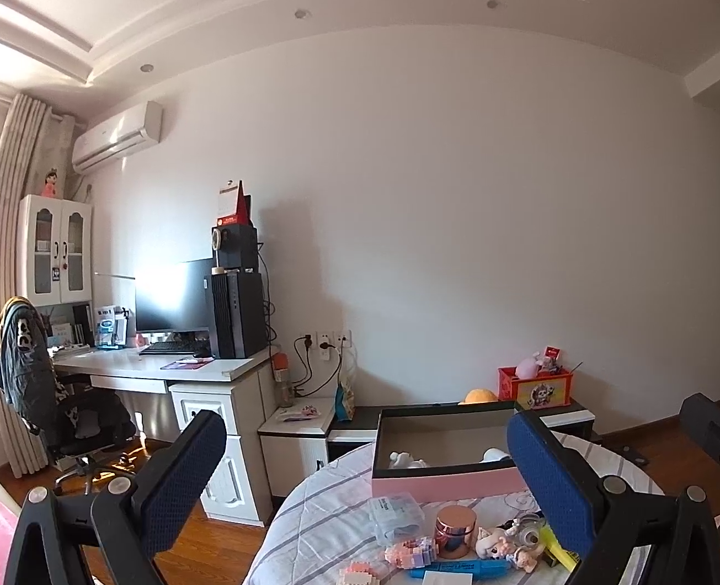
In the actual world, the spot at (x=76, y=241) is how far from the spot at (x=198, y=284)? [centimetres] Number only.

122.4

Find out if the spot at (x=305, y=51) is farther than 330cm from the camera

Nope.

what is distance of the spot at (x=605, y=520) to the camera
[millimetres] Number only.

46

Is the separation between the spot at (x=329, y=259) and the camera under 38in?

Nope.

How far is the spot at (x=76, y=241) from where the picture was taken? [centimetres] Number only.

173.9

